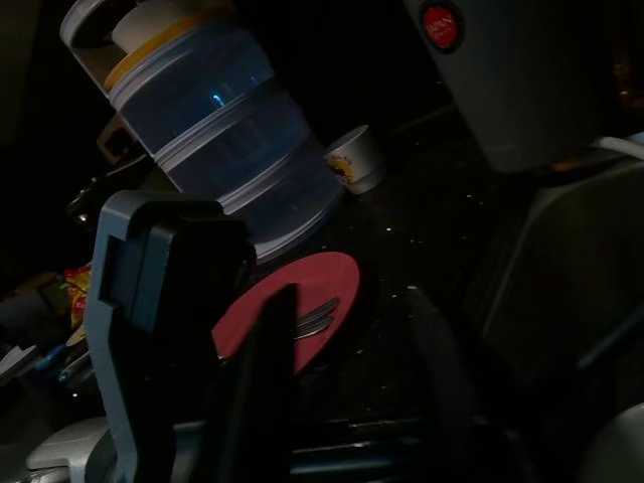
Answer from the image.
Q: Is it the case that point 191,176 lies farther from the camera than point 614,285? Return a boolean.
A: true
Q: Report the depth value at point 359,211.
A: ~585 millimeters
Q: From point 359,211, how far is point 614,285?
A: ~313 millimeters
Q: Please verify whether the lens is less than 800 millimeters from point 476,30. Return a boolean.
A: true
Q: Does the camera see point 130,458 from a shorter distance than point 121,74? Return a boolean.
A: true
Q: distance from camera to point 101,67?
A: ~587 millimeters
